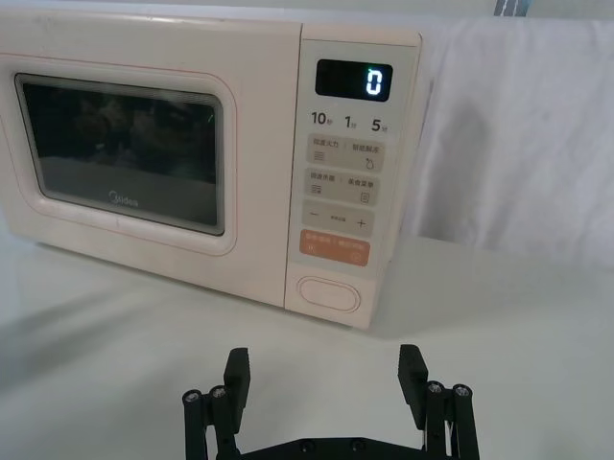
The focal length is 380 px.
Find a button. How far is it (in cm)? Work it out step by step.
Position in the image: (331, 294)
Edge pixels: (298, 286), (359, 301)
Apparent span = sqrt((359 - 298)^2 + (301 - 286)^2) = 63 px
Real span: about 5.5 cm
Distance = focal length * real span / apparent span = 380 * 5.5 / 63 = 33.2 cm
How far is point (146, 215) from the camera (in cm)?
37.2
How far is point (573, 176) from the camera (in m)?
0.540
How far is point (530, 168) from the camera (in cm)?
55.2
